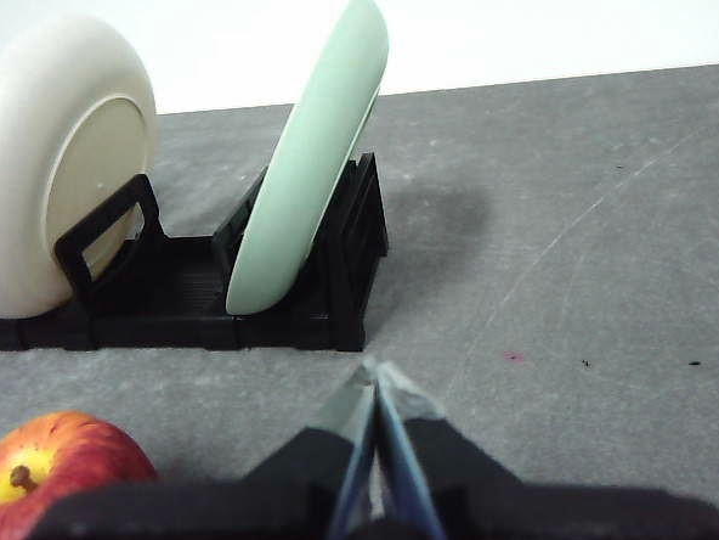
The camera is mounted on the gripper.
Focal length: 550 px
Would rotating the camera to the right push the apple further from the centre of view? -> Yes
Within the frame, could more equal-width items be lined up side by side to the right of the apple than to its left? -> Yes
